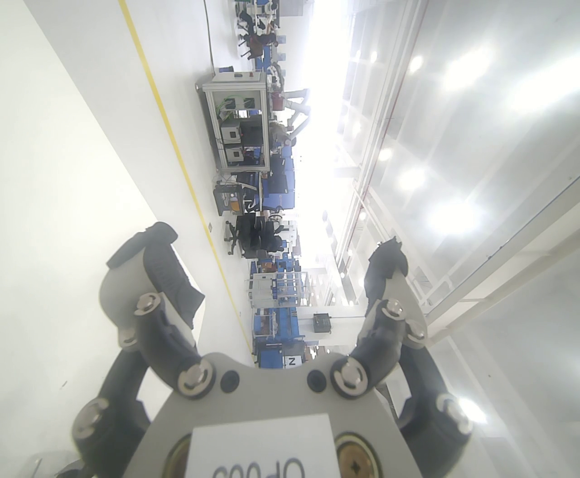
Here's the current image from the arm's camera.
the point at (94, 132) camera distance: 0.4 m
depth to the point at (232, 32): 4.1 m
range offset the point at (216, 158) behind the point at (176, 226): 1.2 m
